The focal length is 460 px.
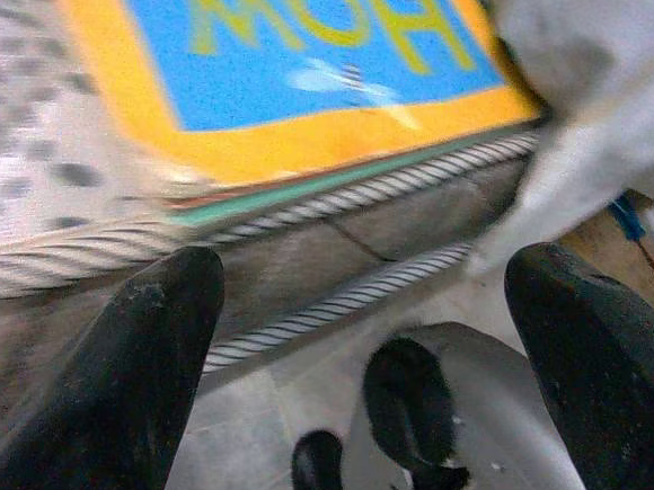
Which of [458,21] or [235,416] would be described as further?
[235,416]

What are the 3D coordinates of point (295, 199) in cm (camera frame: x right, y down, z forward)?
(-0.9, -1.3, 13.0)

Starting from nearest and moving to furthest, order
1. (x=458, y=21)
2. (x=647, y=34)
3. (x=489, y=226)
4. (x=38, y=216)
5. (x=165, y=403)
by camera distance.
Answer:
(x=165, y=403)
(x=38, y=216)
(x=647, y=34)
(x=458, y=21)
(x=489, y=226)

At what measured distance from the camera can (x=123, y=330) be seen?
0.213 feet

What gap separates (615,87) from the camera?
135 mm

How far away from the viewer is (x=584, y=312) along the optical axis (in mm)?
71

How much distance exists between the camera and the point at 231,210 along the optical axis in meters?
0.12

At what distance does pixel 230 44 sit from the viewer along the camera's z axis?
132mm

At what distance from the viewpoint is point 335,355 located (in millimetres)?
641

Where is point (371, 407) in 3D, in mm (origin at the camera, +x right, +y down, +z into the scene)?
(34, 123, 348)

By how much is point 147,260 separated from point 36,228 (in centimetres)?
2.4

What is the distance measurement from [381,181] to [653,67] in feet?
0.27

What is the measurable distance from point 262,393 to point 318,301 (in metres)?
0.44

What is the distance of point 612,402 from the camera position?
6.4cm

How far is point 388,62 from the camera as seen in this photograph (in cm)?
15.6

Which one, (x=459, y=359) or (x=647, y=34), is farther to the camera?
(x=459, y=359)

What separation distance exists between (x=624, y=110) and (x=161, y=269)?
138 mm

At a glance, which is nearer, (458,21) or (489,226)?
(458,21)

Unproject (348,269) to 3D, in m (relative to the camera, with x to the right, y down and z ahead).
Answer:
(0.008, 0.009, 0.174)

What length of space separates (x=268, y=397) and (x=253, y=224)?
1.685ft

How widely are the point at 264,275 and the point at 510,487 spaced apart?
0.19 metres

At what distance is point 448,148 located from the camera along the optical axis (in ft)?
0.53

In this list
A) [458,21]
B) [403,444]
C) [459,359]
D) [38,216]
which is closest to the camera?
[38,216]
